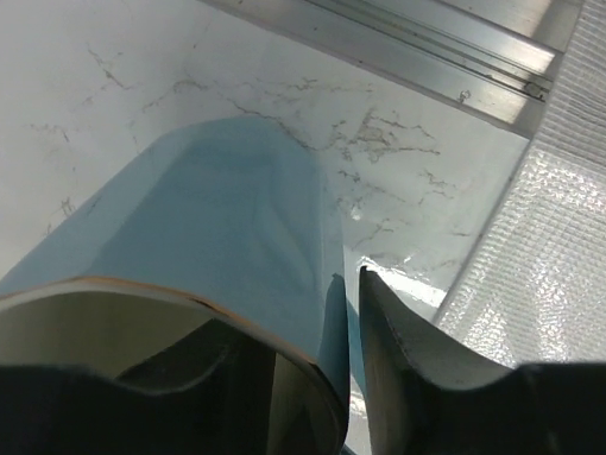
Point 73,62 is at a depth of 20 centimetres.
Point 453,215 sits 18 centimetres from the camera.
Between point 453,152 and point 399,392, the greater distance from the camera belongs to point 453,152.
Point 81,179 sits 22 centimetres from the camera.
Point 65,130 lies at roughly 21 centimetres from the camera.
